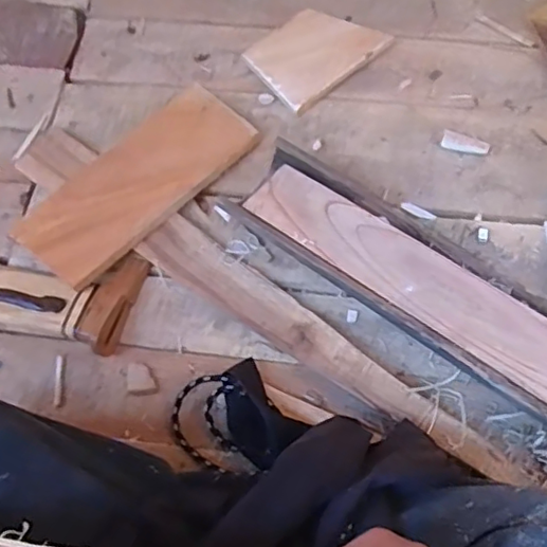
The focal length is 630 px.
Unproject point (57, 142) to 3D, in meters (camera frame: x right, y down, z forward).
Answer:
(-0.223, -0.136, 0.697)

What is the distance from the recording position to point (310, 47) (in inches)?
27.22

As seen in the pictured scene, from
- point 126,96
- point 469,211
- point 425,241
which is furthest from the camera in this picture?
point 126,96

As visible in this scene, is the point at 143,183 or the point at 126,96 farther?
the point at 126,96

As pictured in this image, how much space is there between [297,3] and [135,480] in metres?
0.57

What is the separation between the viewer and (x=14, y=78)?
2.456ft

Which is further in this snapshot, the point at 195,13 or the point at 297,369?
the point at 195,13

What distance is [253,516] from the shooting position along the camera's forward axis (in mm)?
381

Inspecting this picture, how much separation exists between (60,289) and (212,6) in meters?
0.37

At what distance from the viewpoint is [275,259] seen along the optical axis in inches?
24.38

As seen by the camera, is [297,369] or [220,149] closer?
[297,369]

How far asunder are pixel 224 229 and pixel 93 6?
0.33 meters

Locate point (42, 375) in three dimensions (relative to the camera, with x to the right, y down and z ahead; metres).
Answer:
(-0.215, 0.097, 0.620)

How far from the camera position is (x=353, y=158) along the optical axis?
65.2 centimetres

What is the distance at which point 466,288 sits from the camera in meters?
0.52

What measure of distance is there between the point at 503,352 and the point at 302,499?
213 mm

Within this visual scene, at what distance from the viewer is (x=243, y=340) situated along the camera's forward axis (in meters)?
0.60

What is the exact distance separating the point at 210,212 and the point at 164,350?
14.7 cm

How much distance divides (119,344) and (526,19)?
557 millimetres

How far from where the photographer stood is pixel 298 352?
0.56 metres

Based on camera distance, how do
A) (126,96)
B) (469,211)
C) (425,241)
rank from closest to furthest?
(425,241)
(469,211)
(126,96)

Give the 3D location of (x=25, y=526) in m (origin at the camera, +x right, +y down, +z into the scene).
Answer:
(-0.120, 0.125, 0.320)

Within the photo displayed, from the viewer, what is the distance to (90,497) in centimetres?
37.6
